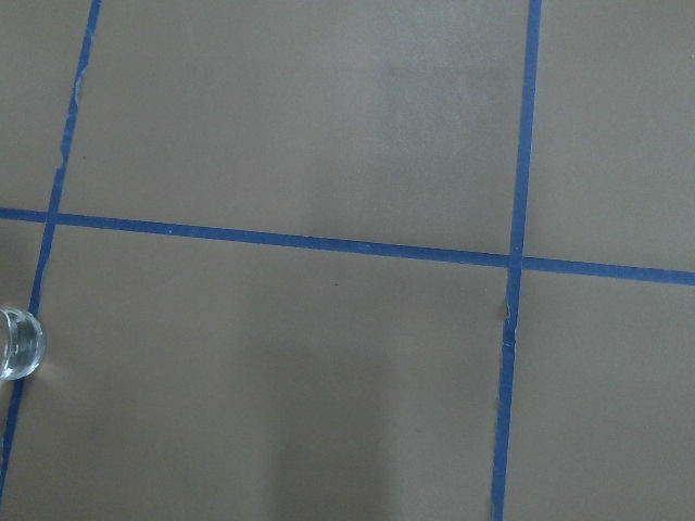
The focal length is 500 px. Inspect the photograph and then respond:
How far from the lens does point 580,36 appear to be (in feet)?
1.368

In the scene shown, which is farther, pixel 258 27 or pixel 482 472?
pixel 258 27

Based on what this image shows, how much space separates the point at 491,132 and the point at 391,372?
21.2cm

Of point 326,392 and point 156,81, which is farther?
point 156,81

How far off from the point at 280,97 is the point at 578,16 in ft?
0.852

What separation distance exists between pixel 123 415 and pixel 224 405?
87mm

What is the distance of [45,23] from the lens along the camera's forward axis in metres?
0.475

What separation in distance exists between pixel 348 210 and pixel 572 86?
0.210m

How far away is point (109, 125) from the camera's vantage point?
1.486 ft

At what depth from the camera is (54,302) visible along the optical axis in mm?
436

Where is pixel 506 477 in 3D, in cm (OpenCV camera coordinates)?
(11.9, 16.4, 37.7)

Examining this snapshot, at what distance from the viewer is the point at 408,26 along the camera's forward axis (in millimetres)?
434

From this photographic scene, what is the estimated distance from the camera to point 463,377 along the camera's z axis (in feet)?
1.282

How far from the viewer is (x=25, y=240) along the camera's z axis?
44.7 centimetres

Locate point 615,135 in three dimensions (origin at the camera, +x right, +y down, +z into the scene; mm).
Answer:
(214, -99, 403)

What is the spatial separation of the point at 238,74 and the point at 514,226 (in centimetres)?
27.2

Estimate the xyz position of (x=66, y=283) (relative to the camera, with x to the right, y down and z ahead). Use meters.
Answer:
(-0.245, 0.022, 0.437)

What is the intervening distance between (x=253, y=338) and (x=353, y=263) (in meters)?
0.103

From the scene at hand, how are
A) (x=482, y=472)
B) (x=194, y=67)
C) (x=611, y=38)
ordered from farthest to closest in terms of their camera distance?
1. (x=194, y=67)
2. (x=611, y=38)
3. (x=482, y=472)

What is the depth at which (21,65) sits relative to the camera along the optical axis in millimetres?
471

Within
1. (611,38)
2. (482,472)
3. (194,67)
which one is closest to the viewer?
(482,472)

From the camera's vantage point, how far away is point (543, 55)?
0.418 metres

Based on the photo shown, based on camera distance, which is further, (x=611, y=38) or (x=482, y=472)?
(x=611, y=38)
